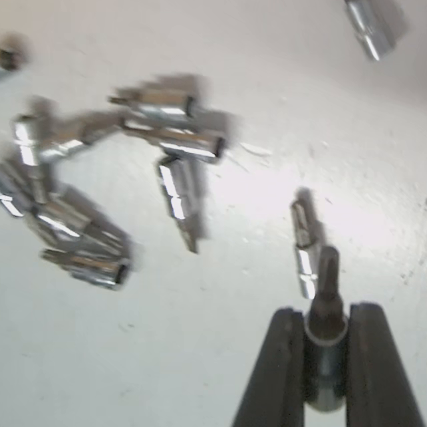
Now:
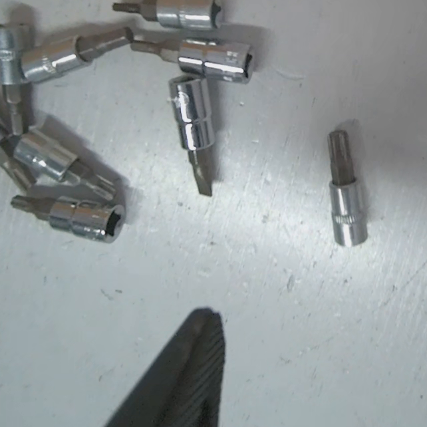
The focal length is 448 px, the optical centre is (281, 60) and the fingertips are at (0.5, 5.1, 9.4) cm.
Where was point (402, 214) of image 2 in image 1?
[360, 269]
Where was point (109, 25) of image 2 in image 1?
[109, 113]
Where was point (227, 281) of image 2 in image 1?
[218, 320]
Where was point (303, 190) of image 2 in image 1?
[274, 249]
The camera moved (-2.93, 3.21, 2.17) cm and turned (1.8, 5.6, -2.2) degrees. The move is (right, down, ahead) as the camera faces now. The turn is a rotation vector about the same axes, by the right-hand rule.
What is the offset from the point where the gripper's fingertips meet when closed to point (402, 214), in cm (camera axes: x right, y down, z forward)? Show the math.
In image 1: (360, 269)
Lens distortion: small
With the camera's turn undone = (360, 269) rotated by (-1.8, -5.6, 2.2) degrees = (308, 286)
Parallax in x = 308 - 402 = -94 px
Pixels from centre = 308 - 281 = 27 px
Depth = (focal length * move right - pixels from centre * move ahead) / parallax = (448 * (-2.93) - 27 * 2.17) / (-94) = (-1312.64 - 58.59) / (-94) = -1371.23 / (-94) = 14.6 cm
Right of the camera: about 3.9 cm
Down from the camera: about 4.7 cm
From the fingertips = (right, down, depth) - fingertips = (3.9, 4.7, 14.6) - (0.5, 5.1, 9.4) = (3.4, -0.4, 5.2) cm
Would the fingertips close on that exact spot? no
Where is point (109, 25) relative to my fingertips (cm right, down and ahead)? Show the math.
In image 1: (109, 113)
Lens distortion: small
With the camera's turn undone = (109, 113) rotated by (-1.8, -5.6, 2.2) degrees = (53, 122)
Parallax in y = 122 - 25 = 97 px
Pixels from centre = 122 - 60 = 62 px
Depth = (focal length * move down - pixels from centre * move ahead) / parallax = (448 * 3.21 - 62 * 2.17) / 97 = (1438.08 - 134.54) / 97 = 1303.54 / 97 = 13.4 cm
Right of the camera = (x - centre x) * depth / focal length = (109 - 281) * 13.4 / 448 = -5.1 cm
Down from the camera = (y - centre y) * depth / focal length = (25 - 60) * 13.4 / 448 = -1.0 cm
From the fingertips = (right, down, depth) - fingertips = (-5.1, -1.0, 13.4) - (0.5, 5.1, 9.4) = (-5.6, -6.1, 4.0) cm
Would the fingertips close on that exact spot? no
